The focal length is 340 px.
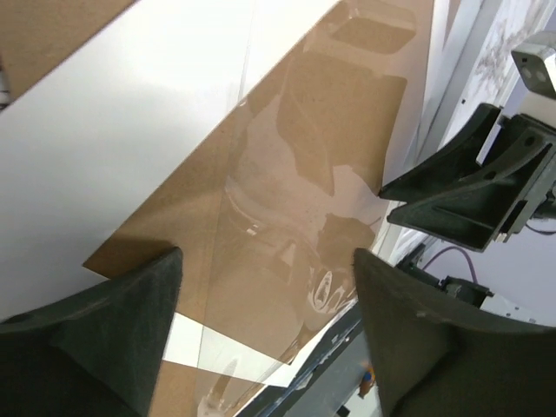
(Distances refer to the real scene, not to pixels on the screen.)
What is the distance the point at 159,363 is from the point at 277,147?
0.362ft

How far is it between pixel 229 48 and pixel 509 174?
8.76 inches

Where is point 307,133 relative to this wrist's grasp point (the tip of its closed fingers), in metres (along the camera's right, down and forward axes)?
(0.021, -0.063, 0.039)

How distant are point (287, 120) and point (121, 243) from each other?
3.75 inches

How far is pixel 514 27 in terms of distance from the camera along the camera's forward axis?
42.5 centimetres

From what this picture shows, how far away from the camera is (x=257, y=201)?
7.23 inches

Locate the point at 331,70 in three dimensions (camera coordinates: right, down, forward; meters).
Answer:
(0.026, -0.074, 0.177)

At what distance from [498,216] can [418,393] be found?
23.5 centimetres

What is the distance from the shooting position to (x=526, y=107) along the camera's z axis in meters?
0.274

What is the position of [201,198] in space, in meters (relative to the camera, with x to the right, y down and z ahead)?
(-0.035, -0.006, 0.149)

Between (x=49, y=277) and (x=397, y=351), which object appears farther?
(x=49, y=277)

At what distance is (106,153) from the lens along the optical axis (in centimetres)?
10.7

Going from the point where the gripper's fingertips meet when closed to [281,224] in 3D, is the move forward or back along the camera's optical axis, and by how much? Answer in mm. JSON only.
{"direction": "forward", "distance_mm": 66}

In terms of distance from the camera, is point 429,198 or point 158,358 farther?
point 429,198

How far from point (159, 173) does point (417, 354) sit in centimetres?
10.2

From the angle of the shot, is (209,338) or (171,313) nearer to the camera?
(171,313)

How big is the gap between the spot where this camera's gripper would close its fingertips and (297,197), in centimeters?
7.4

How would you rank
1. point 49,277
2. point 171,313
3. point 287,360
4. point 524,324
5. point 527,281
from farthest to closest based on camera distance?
point 527,281 → point 287,360 → point 171,313 → point 49,277 → point 524,324

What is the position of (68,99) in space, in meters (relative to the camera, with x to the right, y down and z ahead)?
(-0.058, -0.031, 0.092)

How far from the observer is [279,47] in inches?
5.57

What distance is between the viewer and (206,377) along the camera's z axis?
0.232 m

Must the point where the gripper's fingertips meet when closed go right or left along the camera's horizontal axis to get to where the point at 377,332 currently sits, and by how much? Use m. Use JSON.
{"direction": "right", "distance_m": 0.038}

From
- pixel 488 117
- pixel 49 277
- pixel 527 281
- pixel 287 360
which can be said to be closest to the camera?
pixel 49 277

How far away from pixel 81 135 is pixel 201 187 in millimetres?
54

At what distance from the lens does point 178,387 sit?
0.211 metres

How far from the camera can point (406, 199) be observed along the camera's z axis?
12.99 inches

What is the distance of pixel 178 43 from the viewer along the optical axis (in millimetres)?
108
